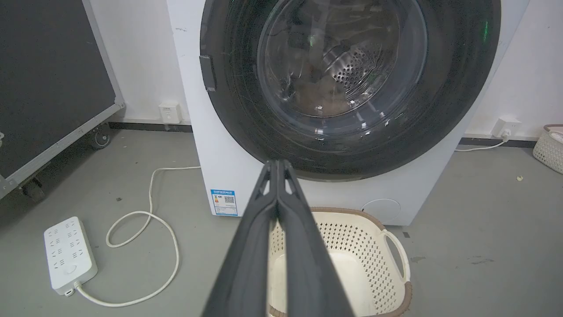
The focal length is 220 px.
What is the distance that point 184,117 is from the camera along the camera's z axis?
111.8cm

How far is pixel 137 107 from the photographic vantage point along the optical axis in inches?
43.70

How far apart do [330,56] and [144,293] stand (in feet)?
2.29

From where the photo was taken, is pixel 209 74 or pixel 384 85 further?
pixel 384 85

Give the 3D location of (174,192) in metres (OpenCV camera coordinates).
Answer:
(-0.395, 0.146, 0.793)

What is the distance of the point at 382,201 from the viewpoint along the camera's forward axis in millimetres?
592

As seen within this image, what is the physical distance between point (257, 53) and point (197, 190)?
0.58 metres

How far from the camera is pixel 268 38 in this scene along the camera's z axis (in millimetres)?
399

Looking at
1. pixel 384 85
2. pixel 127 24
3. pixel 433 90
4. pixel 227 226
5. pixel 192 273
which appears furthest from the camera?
pixel 127 24

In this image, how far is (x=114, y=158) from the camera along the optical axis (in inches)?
38.28

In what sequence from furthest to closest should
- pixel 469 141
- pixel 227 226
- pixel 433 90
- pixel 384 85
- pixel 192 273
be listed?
1. pixel 469 141
2. pixel 227 226
3. pixel 192 273
4. pixel 384 85
5. pixel 433 90

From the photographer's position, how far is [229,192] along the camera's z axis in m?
0.61

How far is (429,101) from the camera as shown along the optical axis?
1.265 feet

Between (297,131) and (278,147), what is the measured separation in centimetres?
5.7

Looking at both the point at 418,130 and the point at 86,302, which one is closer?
the point at 418,130

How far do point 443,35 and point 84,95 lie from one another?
3.922ft

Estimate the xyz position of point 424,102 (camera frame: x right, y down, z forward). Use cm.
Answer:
(26.6, -9.4, 39.1)

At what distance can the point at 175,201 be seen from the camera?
0.76 meters

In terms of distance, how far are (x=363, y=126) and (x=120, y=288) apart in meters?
0.71

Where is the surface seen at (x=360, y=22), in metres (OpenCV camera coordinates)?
(0.142, -0.236, 0.379)

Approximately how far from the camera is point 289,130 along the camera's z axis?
18.65 inches

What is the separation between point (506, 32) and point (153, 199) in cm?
102.1
